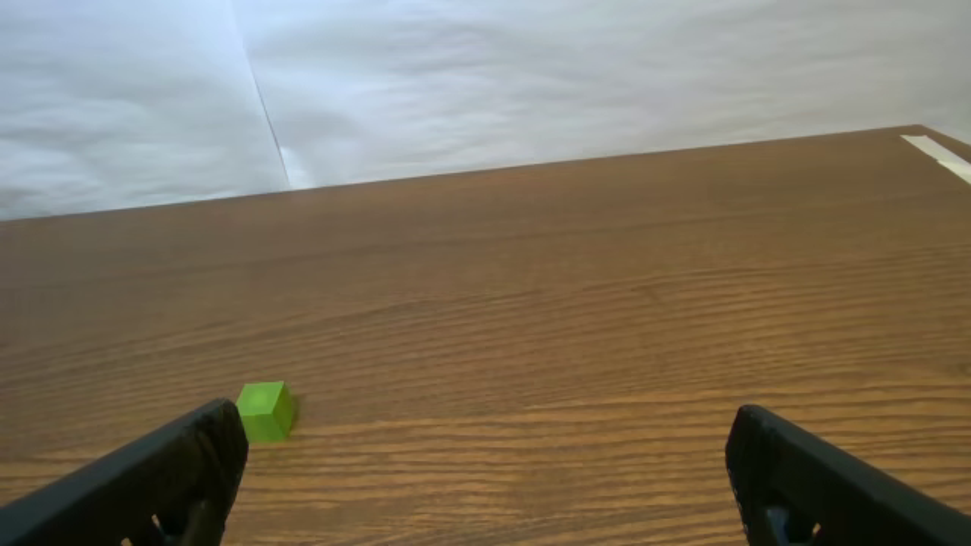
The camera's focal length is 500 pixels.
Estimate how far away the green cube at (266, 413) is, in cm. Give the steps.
True span ≈ 3.6 cm
Edge pixels: (263, 382), (269, 441)
Span in the image = √((269 − 263)² + (441 − 382)²) = 59 px
Depth = focal length × true span / span in the image = 500 × 3.6 / 59 = 30.5 cm
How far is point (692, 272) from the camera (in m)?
0.409
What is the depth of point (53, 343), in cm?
41.2
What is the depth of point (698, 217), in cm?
47.9
